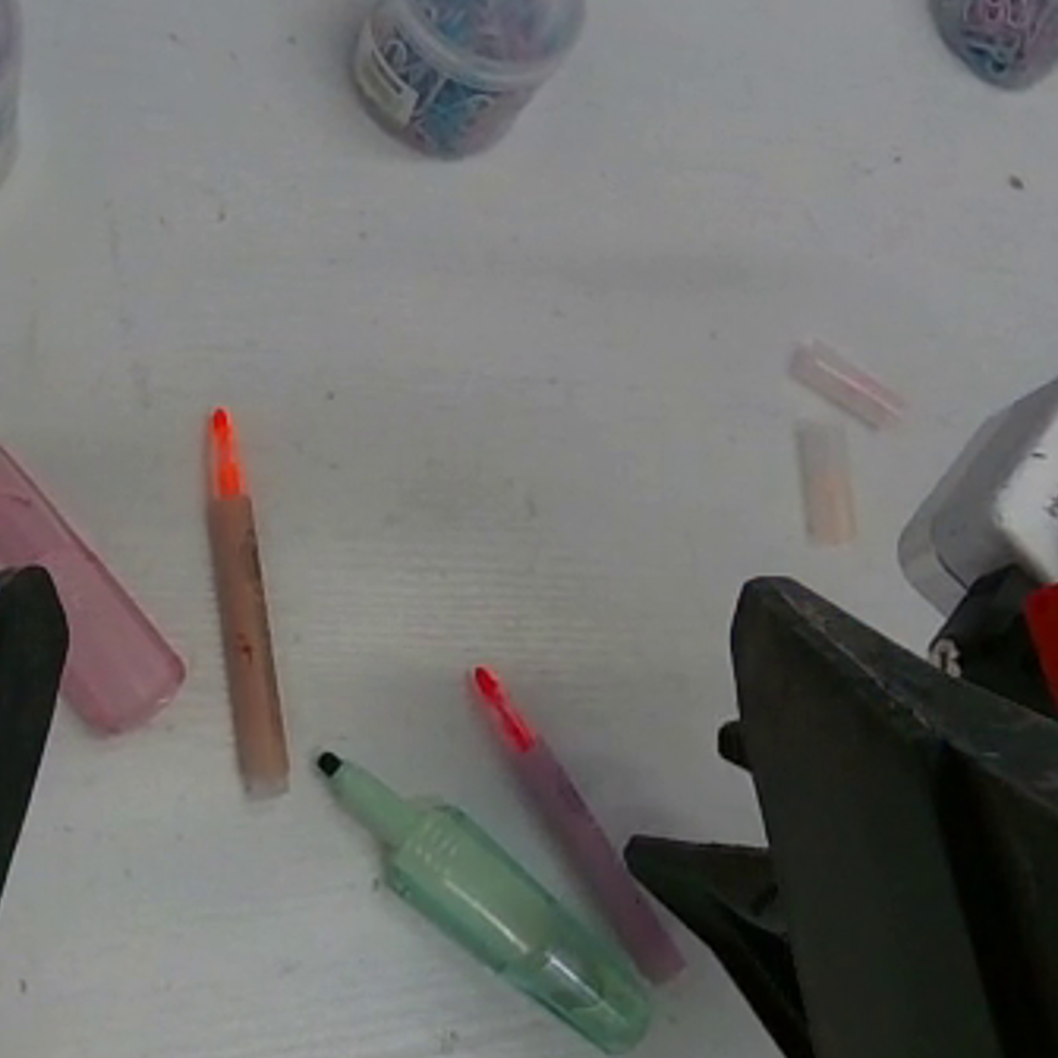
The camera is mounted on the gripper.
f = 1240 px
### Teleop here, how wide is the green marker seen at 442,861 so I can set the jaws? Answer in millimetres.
Probably around 25 millimetres.

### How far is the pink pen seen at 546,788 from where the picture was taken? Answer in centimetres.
Around 35 centimetres.

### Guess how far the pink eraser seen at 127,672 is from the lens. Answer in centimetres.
31 centimetres or so.

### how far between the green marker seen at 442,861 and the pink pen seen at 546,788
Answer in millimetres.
~40 millimetres

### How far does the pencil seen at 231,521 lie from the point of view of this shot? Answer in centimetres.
Its depth is about 34 centimetres.

